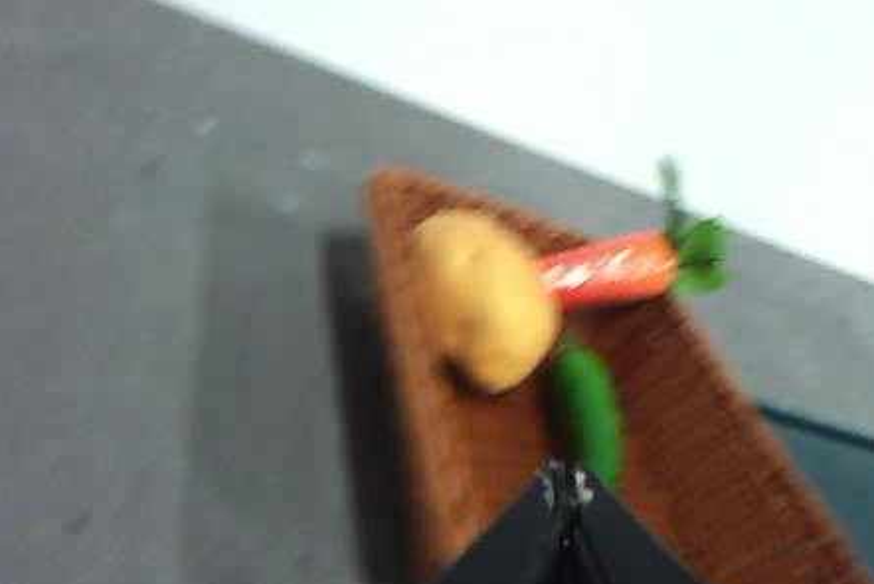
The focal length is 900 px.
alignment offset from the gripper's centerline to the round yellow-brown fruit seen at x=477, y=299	40 millimetres left, then 65 millimetres down
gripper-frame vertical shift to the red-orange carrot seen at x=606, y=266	78 millimetres down
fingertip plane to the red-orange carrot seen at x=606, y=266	363 millimetres
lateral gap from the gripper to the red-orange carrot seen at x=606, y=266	22 millimetres right
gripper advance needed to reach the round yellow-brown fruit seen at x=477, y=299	268 millimetres
